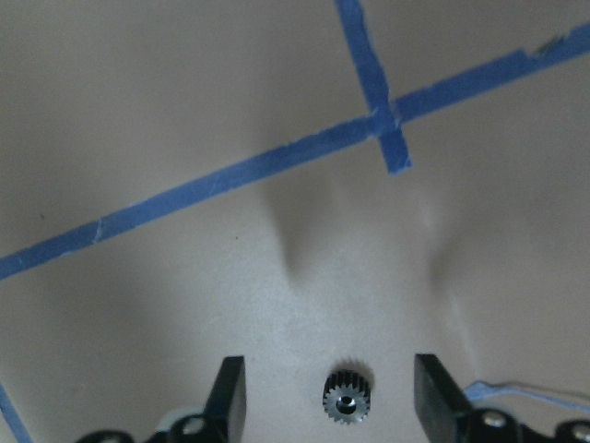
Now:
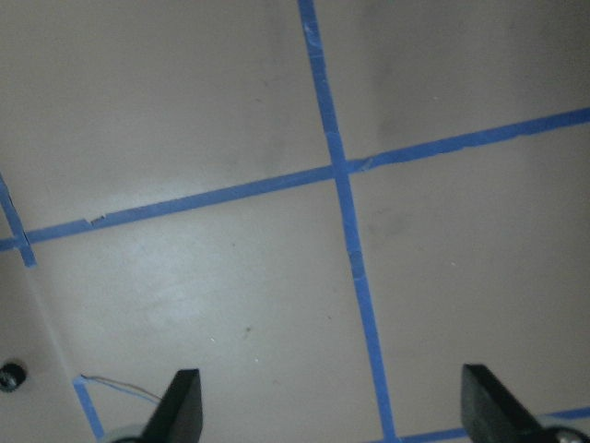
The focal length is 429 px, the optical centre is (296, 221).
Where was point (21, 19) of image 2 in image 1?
out of view
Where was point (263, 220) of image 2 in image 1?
out of view
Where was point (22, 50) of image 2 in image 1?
out of view
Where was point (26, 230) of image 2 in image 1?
[396, 96]
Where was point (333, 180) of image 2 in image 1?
out of view
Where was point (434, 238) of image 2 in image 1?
out of view
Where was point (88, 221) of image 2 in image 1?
[530, 53]
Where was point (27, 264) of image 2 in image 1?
[392, 167]
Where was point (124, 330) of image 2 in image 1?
[582, 280]
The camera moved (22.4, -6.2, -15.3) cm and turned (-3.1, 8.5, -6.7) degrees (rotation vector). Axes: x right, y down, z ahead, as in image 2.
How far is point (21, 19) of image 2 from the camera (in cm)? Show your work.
Same point in image 1: out of view, so can't triangulate
Depth ≈ 28.3 cm
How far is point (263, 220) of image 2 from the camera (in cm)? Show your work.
Same point in image 1: out of view, so can't triangulate
Depth ≈ 31.4 cm
